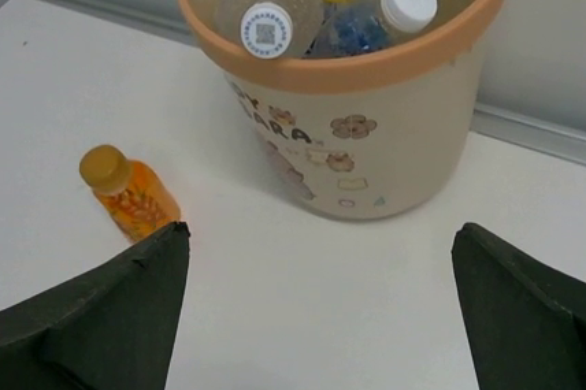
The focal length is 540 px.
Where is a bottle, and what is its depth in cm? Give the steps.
Position in the image: (133, 195)
Edges: (105, 207), (152, 171)
Size in the image = √((152 − 105)² + (207 − 171)²) = 59 px
Real size ≈ 5.3 cm
Depth = focal length × real size / size in the image = 540 × 5.3 / 59 = 48.5 cm
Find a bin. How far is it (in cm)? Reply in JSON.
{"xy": [364, 133], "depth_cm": 39.8}
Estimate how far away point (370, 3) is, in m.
0.34
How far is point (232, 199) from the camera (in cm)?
57.4
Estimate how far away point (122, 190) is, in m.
0.49
